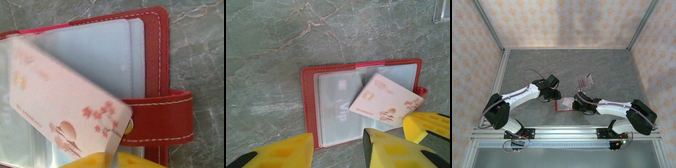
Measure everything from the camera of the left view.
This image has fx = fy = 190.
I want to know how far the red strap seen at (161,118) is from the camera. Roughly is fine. 8 cm.
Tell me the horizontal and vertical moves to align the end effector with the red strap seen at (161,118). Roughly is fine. Right by 2 cm / up by 3 cm.
